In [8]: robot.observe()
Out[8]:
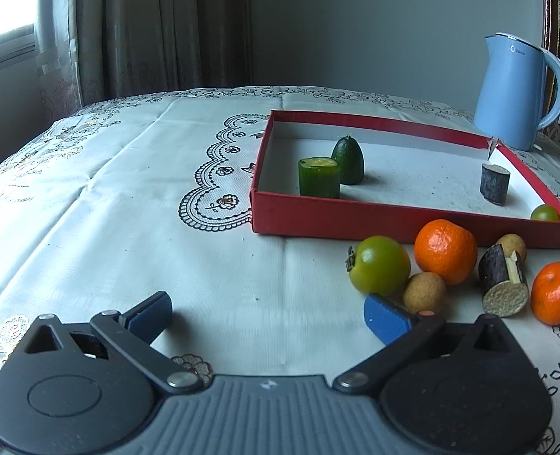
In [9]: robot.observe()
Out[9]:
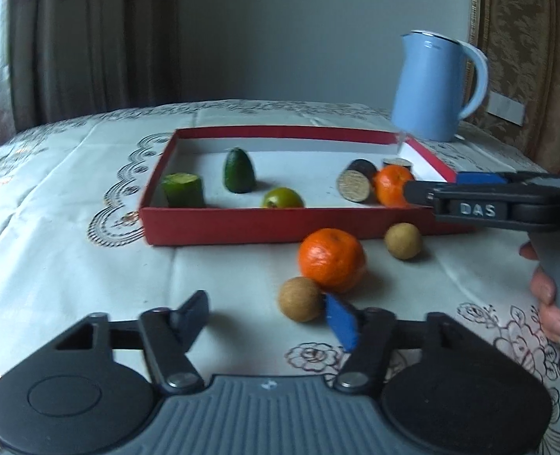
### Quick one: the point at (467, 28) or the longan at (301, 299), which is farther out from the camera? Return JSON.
{"result": "point at (467, 28)"}

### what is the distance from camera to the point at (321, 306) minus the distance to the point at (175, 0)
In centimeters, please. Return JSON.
{"result_cm": -78.3}

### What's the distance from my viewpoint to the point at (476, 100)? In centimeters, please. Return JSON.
{"result_cm": 46.6}

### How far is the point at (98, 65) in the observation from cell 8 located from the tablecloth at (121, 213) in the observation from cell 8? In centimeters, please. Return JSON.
{"result_cm": 62.7}

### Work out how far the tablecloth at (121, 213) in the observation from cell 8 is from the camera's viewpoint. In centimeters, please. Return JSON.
{"result_cm": 21.5}

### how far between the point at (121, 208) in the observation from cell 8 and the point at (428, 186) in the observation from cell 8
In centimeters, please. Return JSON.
{"result_cm": 28.7}

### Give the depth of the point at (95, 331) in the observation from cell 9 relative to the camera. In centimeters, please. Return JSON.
{"result_cm": 7.8}

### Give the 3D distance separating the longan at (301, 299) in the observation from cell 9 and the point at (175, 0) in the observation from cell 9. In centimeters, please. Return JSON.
{"result_cm": 139.2}

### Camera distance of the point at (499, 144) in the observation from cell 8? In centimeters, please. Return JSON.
{"result_cm": 30.5}

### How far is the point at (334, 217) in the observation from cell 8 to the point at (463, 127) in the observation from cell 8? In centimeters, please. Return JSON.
{"result_cm": 47.7}

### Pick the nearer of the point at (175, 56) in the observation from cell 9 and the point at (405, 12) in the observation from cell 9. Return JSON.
{"result": "point at (405, 12) in the observation from cell 9"}

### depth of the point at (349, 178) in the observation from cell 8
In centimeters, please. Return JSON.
{"result_cm": 24.8}

